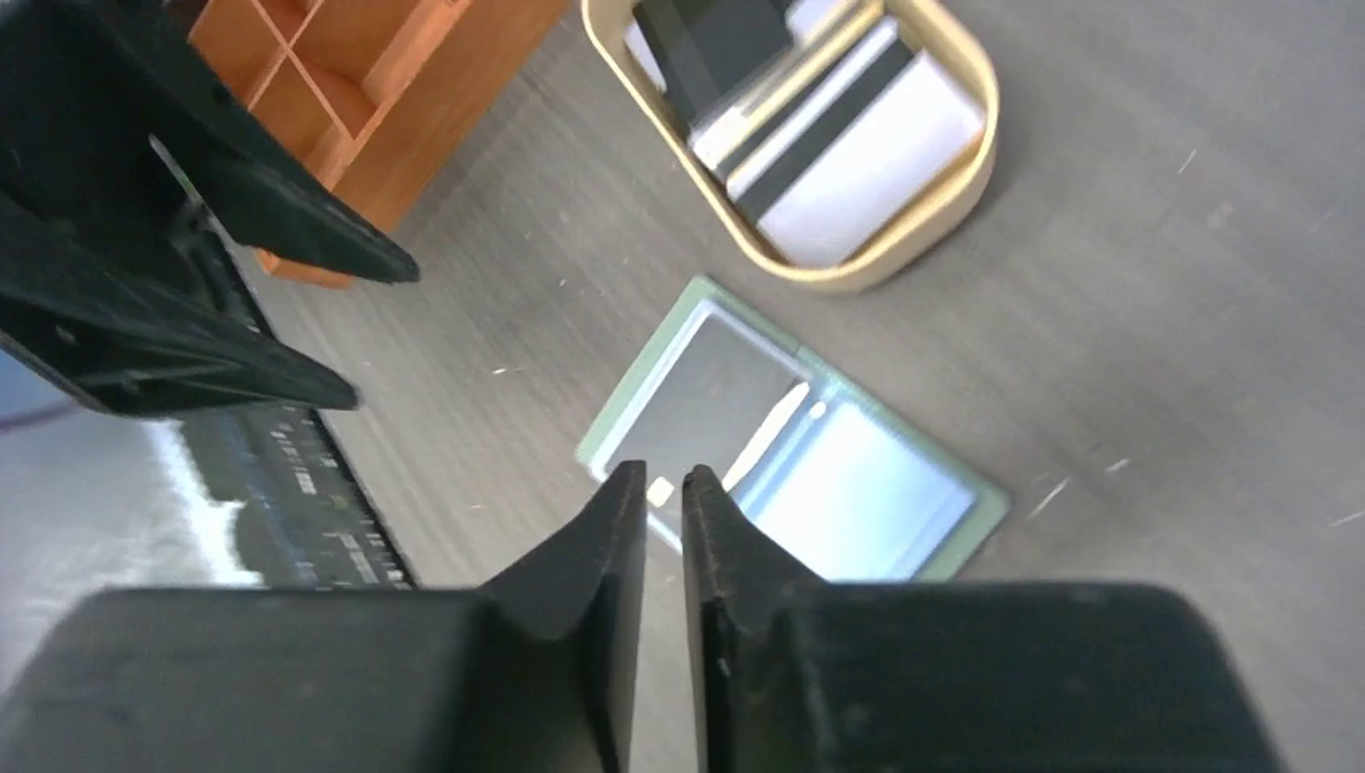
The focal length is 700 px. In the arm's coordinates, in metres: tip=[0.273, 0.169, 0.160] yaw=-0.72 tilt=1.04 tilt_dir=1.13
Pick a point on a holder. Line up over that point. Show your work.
Holder: pixel (878, 483)
Going straight down, the gripper lands at: (821, 474)
Error right in the image ≈ 0.022 m
Error up in the image ≈ -0.004 m
Image right, in the arm's axes = (cos(yaw), sin(yaw)) = (cos(-0.72), sin(-0.72)) = (0.752, -0.659)
Image up, in the arm's axes = (-sin(yaw), cos(yaw)) = (0.659, 0.752)
Move = error right * image right + error up * image up = 0.022 * (0.752, -0.659) + (-0.004) * (0.659, 0.752) = (0.014, -0.018) m
Goal = tip + move = (0.273, 0.169) + (0.014, -0.018) = (0.287, 0.151) m
Distance to move = sqrt(0.014^2 + (-0.018)^2) = 0.023 m
Lined up before moving (within 0.02 m)? 0.023 >= 0.02, so no
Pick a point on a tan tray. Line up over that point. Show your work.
Tan tray: pixel (870, 266)
Going straight down, the gripper lands at: (821, 474)
Error right in the image ≈ 0.028 m
Error up in the image ≈ 0.073 m
Image right, in the arm's axes = (cos(yaw), sin(yaw)) = (cos(-0.72), sin(-0.72)) = (0.752, -0.659)
Image up, in the arm's axes = (-sin(yaw), cos(yaw)) = (0.659, 0.752)
Move = error right * image right + error up * image up = 0.028 * (0.752, -0.659) + 0.073 * (0.659, 0.752) = (0.069, 0.036) m
Goal = tip + move = (0.273, 0.169) + (0.069, 0.036) = (0.342, 0.205) m
Distance to move = sqrt(0.069^2 + 0.036^2) = 0.078 m
Lined up before moving (within 0.02 m)? 0.078 >= 0.02, so no
